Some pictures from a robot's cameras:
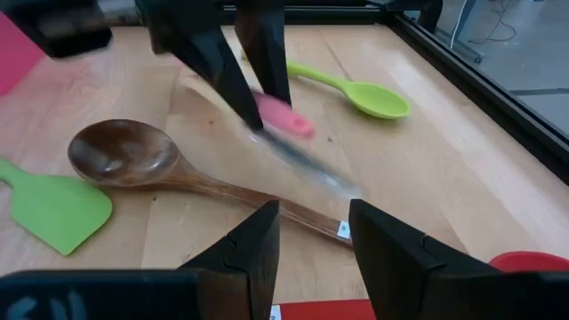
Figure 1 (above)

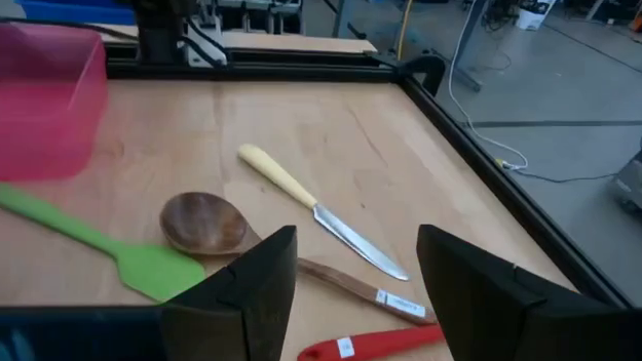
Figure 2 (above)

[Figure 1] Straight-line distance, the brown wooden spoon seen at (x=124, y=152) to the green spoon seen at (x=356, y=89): 20 centimeters.
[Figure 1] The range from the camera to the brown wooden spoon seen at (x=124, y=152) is 19 centimeters.
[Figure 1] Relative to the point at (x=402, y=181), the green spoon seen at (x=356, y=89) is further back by 7 centimeters.
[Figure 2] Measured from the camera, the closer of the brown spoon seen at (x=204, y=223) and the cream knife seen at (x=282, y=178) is the brown spoon.
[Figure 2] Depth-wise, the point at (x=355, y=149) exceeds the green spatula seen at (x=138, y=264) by 16 centimeters.
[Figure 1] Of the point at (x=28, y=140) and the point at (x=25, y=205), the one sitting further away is the point at (x=28, y=140).
